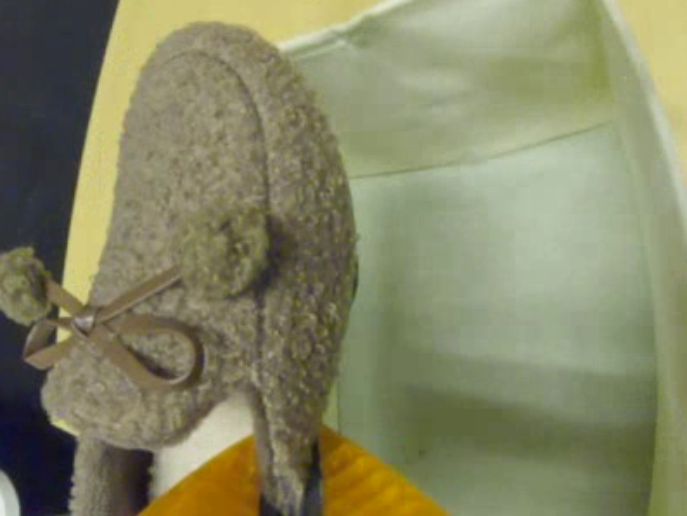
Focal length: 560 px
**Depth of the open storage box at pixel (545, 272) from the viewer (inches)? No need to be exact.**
12 inches.

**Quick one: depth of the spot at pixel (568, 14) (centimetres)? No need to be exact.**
20 centimetres.

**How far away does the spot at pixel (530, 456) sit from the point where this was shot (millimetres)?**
301 millimetres.

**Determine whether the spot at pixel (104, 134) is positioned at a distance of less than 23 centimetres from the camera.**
No.

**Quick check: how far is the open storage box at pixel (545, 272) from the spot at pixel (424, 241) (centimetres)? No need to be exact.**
8 centimetres.

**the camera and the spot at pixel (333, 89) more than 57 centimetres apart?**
No.

